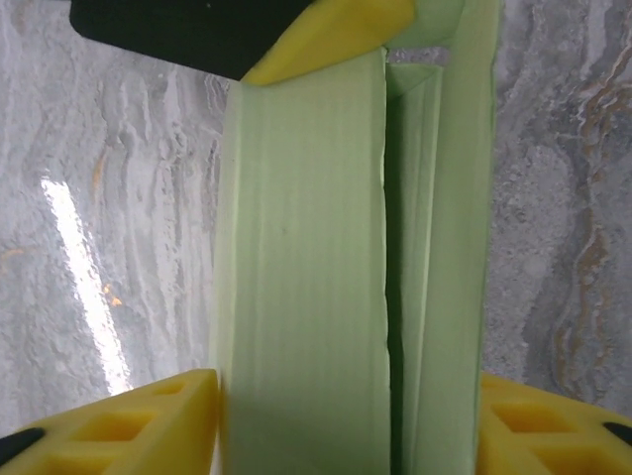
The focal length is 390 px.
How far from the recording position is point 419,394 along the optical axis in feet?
0.260

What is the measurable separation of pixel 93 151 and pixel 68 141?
13mm

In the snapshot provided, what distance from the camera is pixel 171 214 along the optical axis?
191mm

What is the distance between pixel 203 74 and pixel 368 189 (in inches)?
6.06

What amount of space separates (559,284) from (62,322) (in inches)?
9.72

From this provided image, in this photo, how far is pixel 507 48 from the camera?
0.210 metres

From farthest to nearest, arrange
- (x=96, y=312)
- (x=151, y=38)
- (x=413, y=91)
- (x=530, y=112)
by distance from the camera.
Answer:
(x=530, y=112) > (x=96, y=312) > (x=413, y=91) > (x=151, y=38)

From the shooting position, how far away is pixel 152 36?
0.074m

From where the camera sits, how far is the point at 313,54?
77 millimetres

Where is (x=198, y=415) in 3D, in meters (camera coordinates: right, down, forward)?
(-0.023, 0.034, 0.074)

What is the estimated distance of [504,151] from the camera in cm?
20.3

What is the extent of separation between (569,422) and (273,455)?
0.054 metres

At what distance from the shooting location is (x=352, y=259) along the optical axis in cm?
8.3

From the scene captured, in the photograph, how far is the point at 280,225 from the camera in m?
0.084

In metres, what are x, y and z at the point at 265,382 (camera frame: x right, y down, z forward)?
(-0.010, 0.030, 0.080)

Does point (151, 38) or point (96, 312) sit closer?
point (151, 38)

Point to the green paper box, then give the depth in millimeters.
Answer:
[297,247], 83 millimeters

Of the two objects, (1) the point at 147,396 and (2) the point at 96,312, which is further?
(2) the point at 96,312
